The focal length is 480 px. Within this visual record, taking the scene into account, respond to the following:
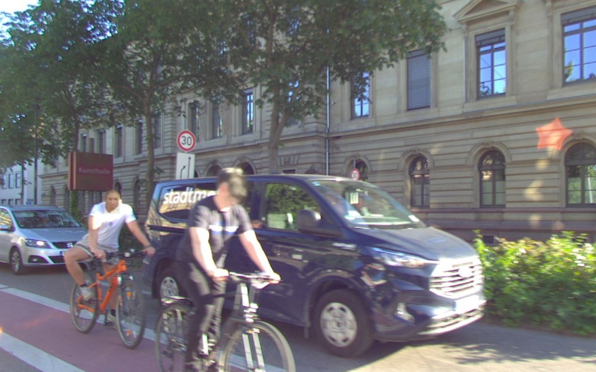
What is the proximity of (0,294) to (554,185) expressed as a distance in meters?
17.8

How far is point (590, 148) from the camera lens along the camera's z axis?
18.0 m

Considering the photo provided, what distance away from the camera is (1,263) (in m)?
12.4

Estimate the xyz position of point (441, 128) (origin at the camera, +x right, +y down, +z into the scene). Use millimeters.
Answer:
(6455, -2495, 21414)

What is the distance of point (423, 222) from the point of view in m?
6.08

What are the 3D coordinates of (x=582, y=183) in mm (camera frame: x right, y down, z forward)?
(10905, -118, 17898)

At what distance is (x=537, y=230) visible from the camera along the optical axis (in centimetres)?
1821

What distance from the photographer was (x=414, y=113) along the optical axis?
2242 cm

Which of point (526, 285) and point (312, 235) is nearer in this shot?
point (312, 235)

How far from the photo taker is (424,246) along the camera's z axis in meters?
4.74

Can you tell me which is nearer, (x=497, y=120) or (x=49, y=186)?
(x=497, y=120)

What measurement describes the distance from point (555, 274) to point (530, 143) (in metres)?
13.7

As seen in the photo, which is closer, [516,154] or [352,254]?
[352,254]

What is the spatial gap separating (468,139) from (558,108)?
3.71 meters

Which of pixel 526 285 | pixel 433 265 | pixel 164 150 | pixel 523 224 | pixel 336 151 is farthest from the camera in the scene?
pixel 164 150

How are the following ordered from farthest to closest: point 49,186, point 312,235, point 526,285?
point 49,186 → point 526,285 → point 312,235

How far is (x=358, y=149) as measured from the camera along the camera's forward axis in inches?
964

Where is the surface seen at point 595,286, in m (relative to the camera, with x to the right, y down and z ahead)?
(3.66, 1.20, 5.70)

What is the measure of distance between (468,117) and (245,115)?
15.1 m

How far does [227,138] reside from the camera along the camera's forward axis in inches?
1217

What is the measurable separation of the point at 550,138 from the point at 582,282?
1405cm

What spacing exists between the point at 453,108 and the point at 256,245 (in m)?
19.2

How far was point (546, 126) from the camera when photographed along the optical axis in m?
18.3
